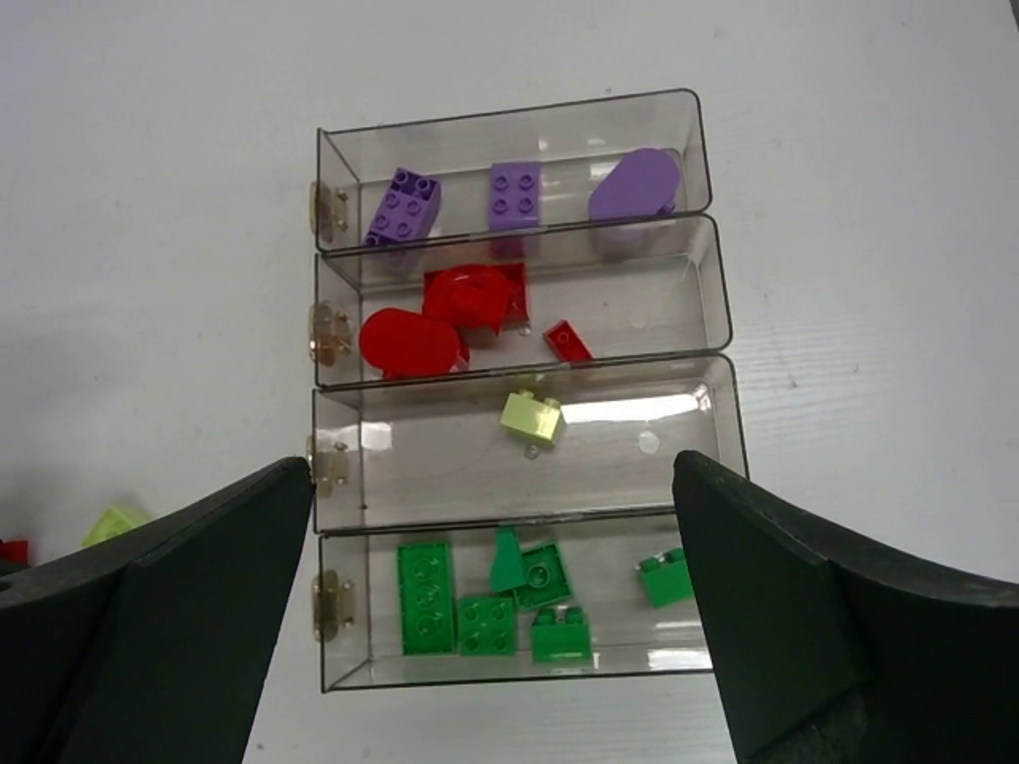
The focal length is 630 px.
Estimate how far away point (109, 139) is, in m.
0.470
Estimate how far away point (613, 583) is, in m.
0.366
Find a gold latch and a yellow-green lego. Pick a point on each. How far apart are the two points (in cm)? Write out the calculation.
Gold latch: pixel (330, 592), depth ≈ 33.7 cm
Yellow-green lego: pixel (535, 420), depth ≈ 35.6 cm
Gap in the image plane ≈ 14.4 cm
Depth gap = 35.6 − 33.7 = 1.9 cm
Straight-line distance = √(gap in the image plane² + depth gap²) = √(14.4² + 1.9²) = 14.5 cm
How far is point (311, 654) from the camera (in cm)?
38.1
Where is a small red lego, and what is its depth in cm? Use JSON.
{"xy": [567, 346], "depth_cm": 38.4}
